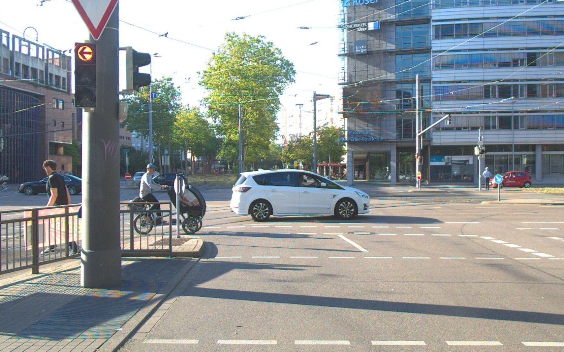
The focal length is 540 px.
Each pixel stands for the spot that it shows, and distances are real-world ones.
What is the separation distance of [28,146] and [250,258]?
7302 centimetres

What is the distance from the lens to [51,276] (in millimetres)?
8238

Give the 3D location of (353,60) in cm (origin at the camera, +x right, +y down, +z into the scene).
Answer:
(848, -1309, 6447)

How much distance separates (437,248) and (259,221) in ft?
25.1

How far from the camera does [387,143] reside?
206 ft

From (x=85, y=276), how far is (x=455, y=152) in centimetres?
5834

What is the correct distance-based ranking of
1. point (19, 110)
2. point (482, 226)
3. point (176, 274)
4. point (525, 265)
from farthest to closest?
point (19, 110), point (482, 226), point (525, 265), point (176, 274)

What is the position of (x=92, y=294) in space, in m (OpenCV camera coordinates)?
(-2.39, 1.42, 6.92)

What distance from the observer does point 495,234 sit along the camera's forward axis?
1394 cm

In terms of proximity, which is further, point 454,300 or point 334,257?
point 334,257

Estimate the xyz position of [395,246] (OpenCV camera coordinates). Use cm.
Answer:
(243, 143, 1155)

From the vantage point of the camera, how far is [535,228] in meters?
15.3

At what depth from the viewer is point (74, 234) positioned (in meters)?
9.38

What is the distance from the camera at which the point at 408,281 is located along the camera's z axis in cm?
789

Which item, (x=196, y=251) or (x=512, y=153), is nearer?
(x=196, y=251)

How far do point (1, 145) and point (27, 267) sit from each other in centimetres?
5782

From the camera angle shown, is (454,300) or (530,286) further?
(530,286)

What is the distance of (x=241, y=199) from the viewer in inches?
706

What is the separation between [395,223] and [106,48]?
37.7 ft

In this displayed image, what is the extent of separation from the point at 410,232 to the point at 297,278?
6923 mm

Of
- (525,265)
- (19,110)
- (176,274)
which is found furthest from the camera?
(19,110)

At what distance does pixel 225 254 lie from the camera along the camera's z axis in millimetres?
10378

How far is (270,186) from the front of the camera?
18.0 m
